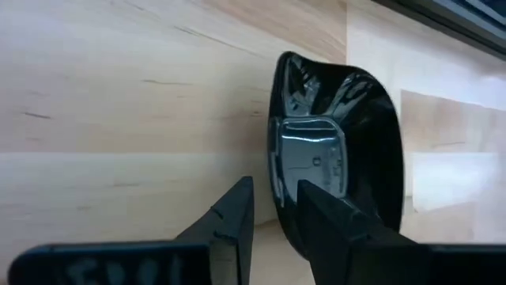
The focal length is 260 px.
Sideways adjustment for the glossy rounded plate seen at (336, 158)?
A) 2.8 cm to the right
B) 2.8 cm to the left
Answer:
A
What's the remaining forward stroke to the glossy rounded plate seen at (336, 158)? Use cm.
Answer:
1.6 cm
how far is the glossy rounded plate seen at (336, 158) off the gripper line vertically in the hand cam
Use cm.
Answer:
0.8 cm up
